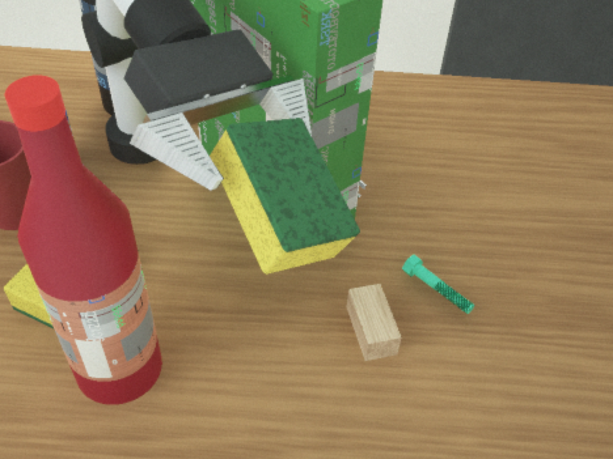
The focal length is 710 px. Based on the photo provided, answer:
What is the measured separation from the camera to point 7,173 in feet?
2.180

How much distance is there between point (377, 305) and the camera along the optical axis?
2.115ft

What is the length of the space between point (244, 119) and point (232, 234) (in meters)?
0.125

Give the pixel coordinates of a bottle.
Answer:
[83, 254]

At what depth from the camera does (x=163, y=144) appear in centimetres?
45.2

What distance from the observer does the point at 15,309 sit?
0.658m

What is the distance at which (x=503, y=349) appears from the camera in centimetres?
65.2

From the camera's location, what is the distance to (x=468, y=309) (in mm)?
665

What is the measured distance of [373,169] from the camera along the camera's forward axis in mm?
808

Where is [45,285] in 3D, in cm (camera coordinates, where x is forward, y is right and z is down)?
(48.3, -18.0, 3.9)

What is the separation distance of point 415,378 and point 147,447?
238 millimetres

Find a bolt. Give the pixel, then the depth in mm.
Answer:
(435,283), 683 mm

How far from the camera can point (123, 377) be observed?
1.879 ft

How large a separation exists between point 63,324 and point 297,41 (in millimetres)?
276

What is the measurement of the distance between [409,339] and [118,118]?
1.284 ft

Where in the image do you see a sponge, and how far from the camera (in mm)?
(283, 194), 463 mm

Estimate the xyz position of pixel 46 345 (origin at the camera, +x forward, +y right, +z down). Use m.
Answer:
(0.637, -0.236, 0.106)
